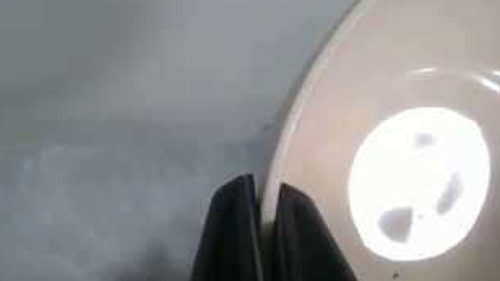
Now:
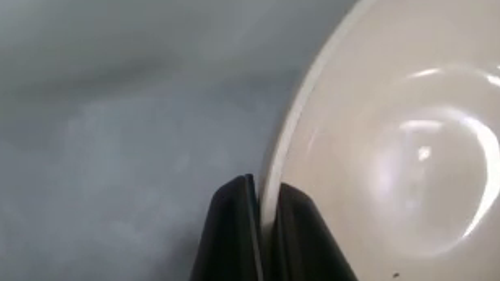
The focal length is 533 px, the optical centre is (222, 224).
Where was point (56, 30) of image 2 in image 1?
[62, 81]
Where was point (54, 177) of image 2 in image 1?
[4, 208]
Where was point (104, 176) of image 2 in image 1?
[52, 212]
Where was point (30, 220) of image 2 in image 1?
out of view
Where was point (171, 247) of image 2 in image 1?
out of view
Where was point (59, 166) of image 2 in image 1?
[10, 198]
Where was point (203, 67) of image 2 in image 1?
[160, 128]
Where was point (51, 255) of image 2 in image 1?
out of view
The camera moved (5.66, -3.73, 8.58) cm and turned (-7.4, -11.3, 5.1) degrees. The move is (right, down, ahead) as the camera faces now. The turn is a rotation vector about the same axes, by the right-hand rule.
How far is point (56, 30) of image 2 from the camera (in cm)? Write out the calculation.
Match in image 1: (62, 81)
Lens distortion: small
Corrected for the turn = (62, 81) rotated by (7.4, 11.3, -5.1) degrees = (152, 22)
Shift in x = 152 - 56 = 96 px
Pixels from centre = 152 - 222 = -70 px
Depth = (focal length * move right - pixels from centre * move ahead) / shift = (533 * 5.66 - (-70) * 8.58) / 96 = (3016.78 - (-600.6)) / 96 = 3617.38 / 96 = 37.7 cm
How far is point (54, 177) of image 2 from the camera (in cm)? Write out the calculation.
Match in image 1: (4, 208)
Lens distortion: small
Corrected for the turn = (4, 208) rotated by (7.4, 11.3, -5.1) degrees = (114, 155)
Shift in x = 114 - 54 = 60 px
Pixels from centre = 114 - 222 = -108 px
Depth = (focal length * move right - pixels from centre * move ahead) / shift = (533 * 5.66 - (-108) * 8.58) / 60 = (3016.78 - (-926.64)) / 60 = 3943.42 / 60 = 65.7 cm
